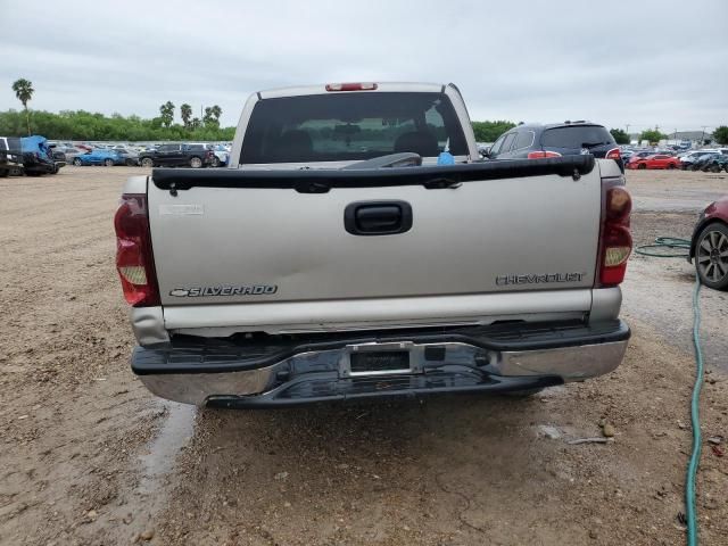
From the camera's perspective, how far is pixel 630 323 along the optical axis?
515cm

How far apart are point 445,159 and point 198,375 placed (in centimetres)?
227

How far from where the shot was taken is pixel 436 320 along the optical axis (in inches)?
104

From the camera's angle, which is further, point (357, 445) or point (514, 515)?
point (357, 445)

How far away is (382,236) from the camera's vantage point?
2.53m

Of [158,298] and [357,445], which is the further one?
[357,445]

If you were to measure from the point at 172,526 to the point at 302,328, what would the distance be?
3.49 feet

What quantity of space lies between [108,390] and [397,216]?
105 inches

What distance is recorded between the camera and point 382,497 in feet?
9.02

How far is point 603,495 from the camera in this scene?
2.72 m

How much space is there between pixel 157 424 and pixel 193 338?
1205 millimetres

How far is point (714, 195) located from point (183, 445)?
20228 mm

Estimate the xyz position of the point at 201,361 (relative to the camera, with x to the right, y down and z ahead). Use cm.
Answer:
(-70, 38, 246)

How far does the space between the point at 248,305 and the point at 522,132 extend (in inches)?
400

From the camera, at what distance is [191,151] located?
38.6 meters

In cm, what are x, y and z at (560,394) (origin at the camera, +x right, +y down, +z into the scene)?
(133, 82, 385)

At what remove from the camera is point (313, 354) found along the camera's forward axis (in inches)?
101

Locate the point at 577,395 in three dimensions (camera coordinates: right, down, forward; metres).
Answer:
(1.43, 0.82, 3.81)

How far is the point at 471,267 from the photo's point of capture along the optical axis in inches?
102

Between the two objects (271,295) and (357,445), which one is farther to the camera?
(357,445)

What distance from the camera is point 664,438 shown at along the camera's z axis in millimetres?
3219
